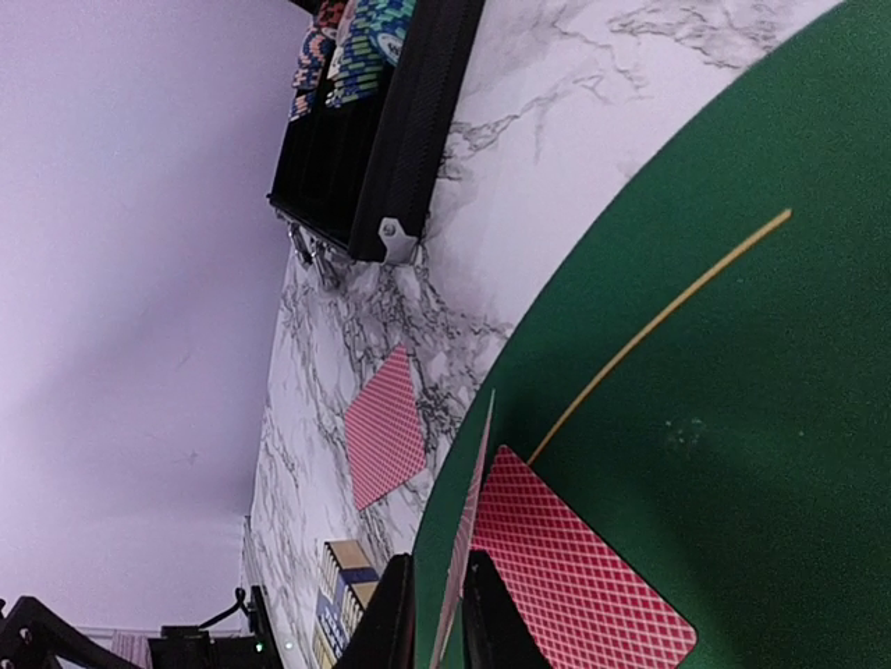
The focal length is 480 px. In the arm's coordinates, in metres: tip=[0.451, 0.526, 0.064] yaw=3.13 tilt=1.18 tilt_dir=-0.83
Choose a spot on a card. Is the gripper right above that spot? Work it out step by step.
Card: pixel (592, 613)
Going straight down, the gripper lands at: (586, 546)
Gap right in the image: about 0.001 m
Gap up in the image: about -0.019 m
Image right, in the arm's axes = (cos(yaw), sin(yaw)) = (cos(3.13), sin(3.13)) = (-1.000, 0.012)
Image up, in the arm's axes = (-sin(yaw), cos(yaw)) = (-0.012, -1.000)
Move = gap right * image right + gap up * image up = 0.001 * (-1.000, 0.012) + (-0.019) * (-0.012, -1.000) = (-0.001, 0.019) m
Target = tip + move = (0.451, 0.526) + (-0.001, 0.019) = (0.450, 0.545) m
Distance to move = sqrt((-0.001)^2 + 0.019^2) = 0.019 m
Lined up (within 0.02 m)? 0.019 < 0.02, so yes
